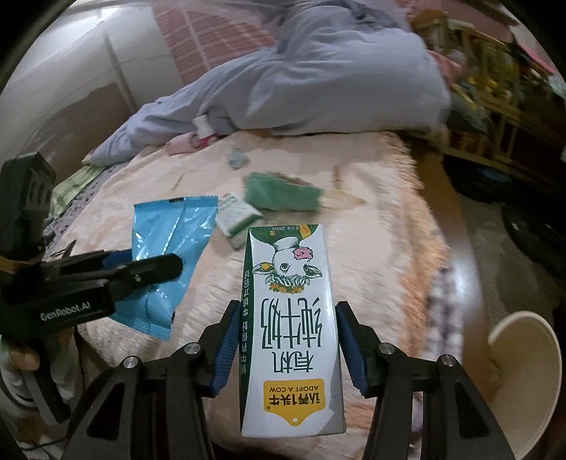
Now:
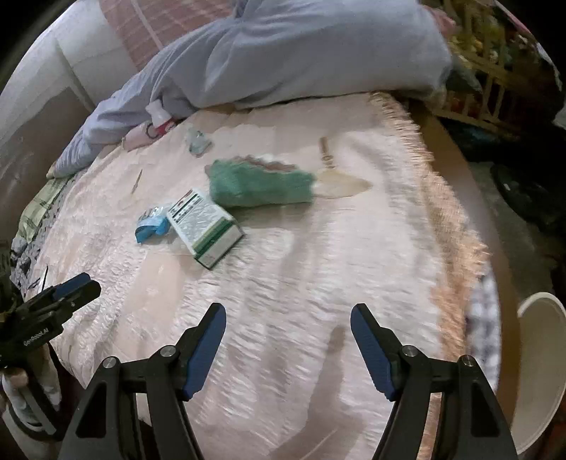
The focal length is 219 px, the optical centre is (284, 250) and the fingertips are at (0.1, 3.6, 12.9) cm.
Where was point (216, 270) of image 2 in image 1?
[242, 250]
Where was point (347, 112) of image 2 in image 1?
[357, 147]
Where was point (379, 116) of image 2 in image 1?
[382, 151]
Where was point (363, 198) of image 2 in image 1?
[359, 211]
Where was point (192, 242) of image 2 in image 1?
[227, 227]
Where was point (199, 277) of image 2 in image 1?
[227, 255]
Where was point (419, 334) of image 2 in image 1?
[386, 305]
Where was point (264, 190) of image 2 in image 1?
[286, 198]
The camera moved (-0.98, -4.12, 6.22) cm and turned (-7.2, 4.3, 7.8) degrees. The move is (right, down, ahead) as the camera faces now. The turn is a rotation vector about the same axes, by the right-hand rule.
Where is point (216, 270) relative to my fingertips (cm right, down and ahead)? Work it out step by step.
Same point in image 1: (242, 250)
Lens distortion: small
With the camera's turn undone = (242, 250) rotated by (7.2, -4.3, -7.8) degrees = (223, 229)
Shift in y = 229 - 270 = -41 px
Pixels from centre = 229 - 250 = -21 px
Depth = (focal length * move down - pixels from centre * move ahead) / shift = (219 * (-4.12) - (-21) * 6.22) / (-41) = (-902.28 - (-130.62)) / (-41) = -771.66 / (-41) = 18.8 cm
Right of the camera ≈ -6.1 cm
Down from the camera ≈ 1.7 cm
Offset = (right, down, depth) - fingertips = (-6.1, 1.7, 18.8) - (0.1, 3.6, 12.9) = (-6.2, -1.9, 5.9) cm
Between the fingers? no
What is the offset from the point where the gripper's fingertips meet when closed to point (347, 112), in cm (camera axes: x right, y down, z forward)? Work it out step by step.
Same point in image 1: (357, 147)
Lens distortion: too large to triangulate
Depth ≈ 22.8 cm
Right of the camera ≈ 7.9 cm
Down from the camera ≈ -17.4 cm
Offset = (right, down, depth) - fingertips = (7.9, -17.4, 22.8) - (0.1, 3.6, 12.9) = (7.8, -21.0, 9.9) cm
Between the fingers? no
